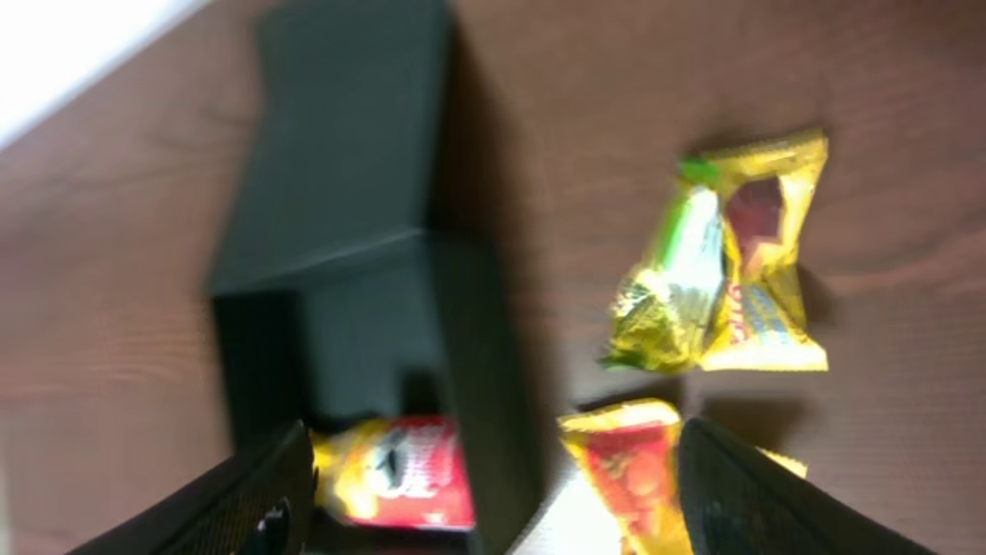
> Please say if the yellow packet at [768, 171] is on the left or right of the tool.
right
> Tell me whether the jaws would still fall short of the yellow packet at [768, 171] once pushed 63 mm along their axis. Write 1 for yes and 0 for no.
1
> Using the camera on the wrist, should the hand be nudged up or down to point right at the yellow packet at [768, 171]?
up
